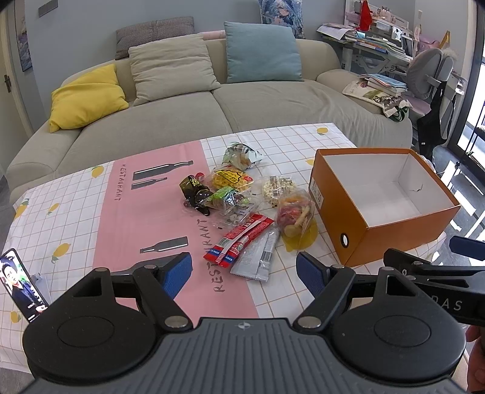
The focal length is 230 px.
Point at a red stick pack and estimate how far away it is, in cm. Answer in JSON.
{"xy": [239, 241], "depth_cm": 39.4}
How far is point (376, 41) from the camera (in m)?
0.952
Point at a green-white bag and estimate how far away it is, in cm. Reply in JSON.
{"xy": [241, 155], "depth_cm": 53.3}
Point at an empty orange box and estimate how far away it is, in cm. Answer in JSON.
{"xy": [355, 215], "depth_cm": 32.4}
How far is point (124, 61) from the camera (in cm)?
99.7
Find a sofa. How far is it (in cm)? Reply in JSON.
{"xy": [212, 100], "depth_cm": 97.1}
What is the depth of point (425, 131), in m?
1.016
